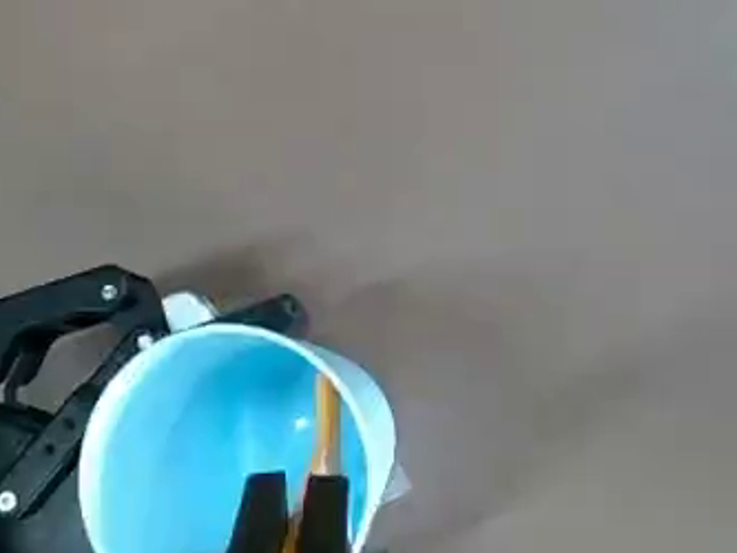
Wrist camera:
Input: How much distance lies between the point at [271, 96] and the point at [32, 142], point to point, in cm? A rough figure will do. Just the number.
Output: 10
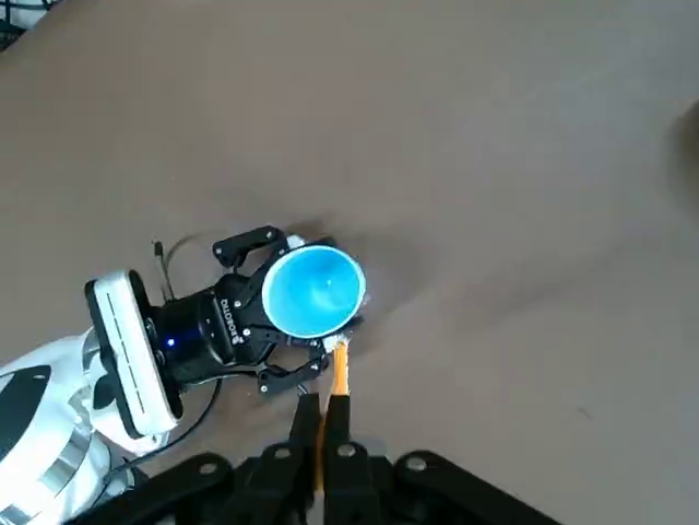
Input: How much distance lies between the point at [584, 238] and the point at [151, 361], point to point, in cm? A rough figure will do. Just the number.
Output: 36
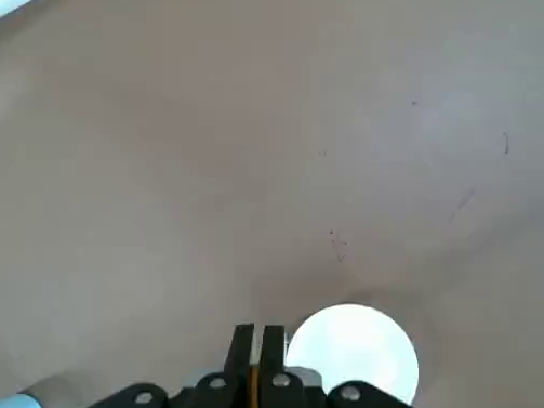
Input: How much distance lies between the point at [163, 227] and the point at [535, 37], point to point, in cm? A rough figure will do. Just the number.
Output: 43
